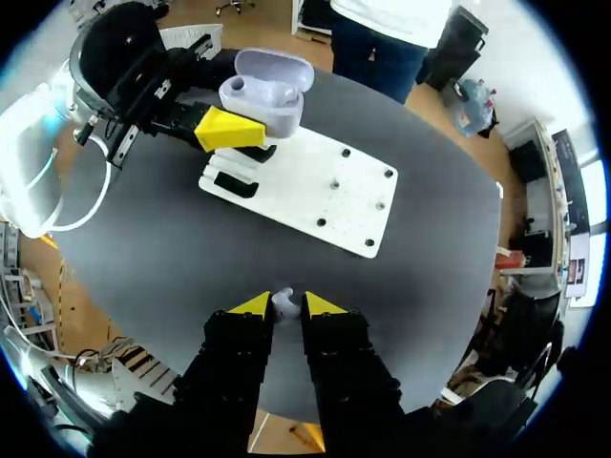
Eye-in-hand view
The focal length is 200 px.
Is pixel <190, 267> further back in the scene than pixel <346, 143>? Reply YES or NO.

NO.

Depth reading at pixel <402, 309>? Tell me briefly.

About 28.7 cm from the camera.

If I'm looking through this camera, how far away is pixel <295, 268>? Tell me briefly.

Looks like 28.7 cm.

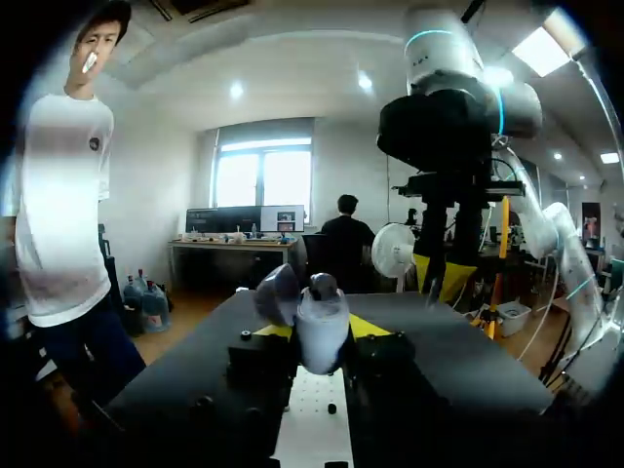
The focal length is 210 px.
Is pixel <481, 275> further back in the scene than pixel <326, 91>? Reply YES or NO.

NO.

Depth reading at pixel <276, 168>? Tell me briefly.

About 293.1 cm from the camera.

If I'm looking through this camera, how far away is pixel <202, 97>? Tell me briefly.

Looks like 180.6 cm.

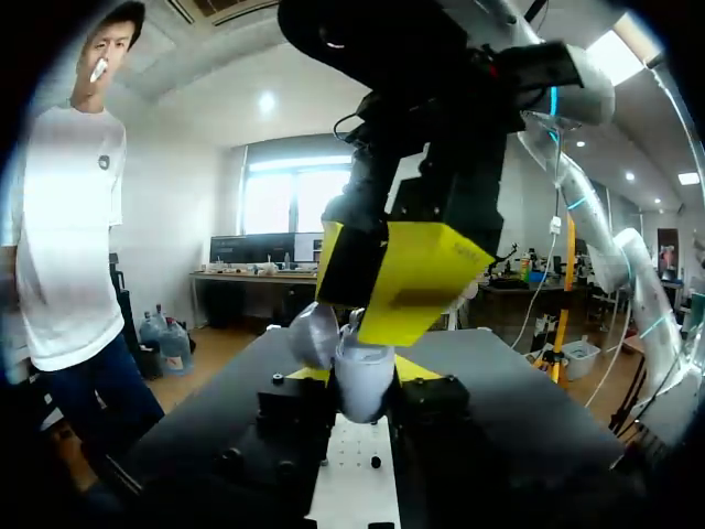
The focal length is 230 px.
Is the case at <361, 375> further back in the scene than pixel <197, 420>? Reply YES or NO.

NO.

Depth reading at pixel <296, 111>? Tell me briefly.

About 213.2 cm from the camera.

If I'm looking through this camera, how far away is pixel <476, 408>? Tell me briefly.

Looks like 28.9 cm.

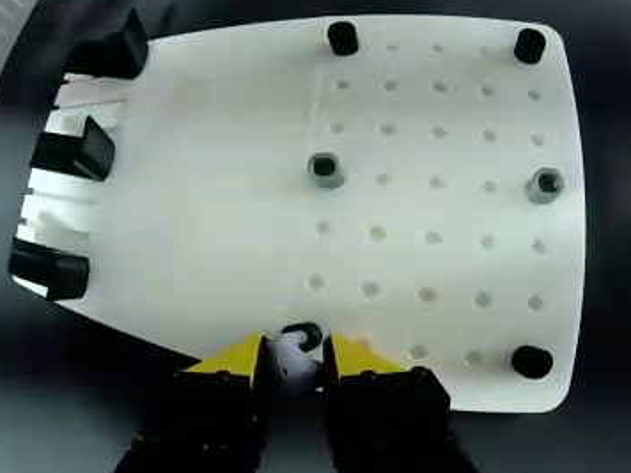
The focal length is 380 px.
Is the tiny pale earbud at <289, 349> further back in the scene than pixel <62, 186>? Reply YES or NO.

NO.

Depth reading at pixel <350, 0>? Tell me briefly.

About 16.0 cm from the camera.

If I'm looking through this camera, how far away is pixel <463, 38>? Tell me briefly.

Looks like 13.5 cm.

